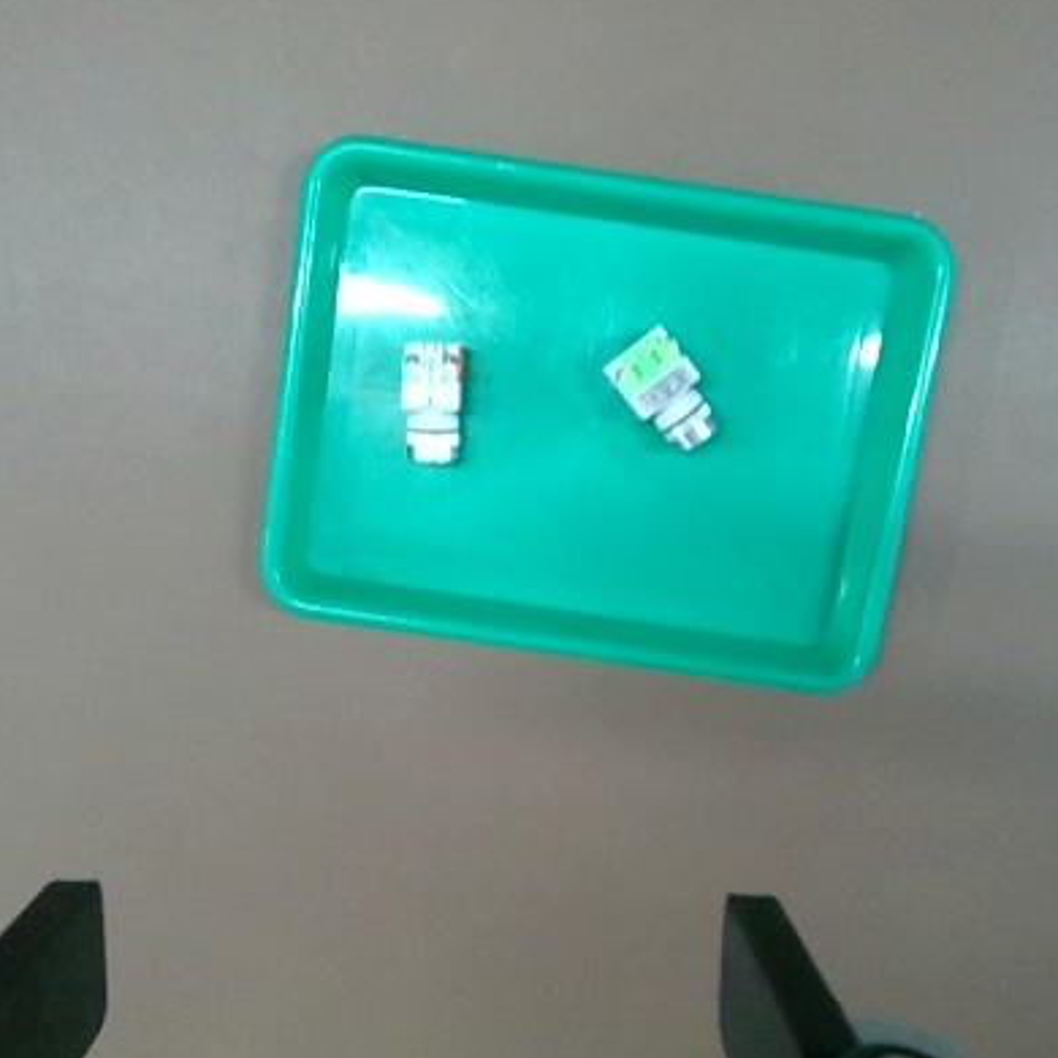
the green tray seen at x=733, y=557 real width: 335 mm
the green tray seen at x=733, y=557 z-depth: 588 mm
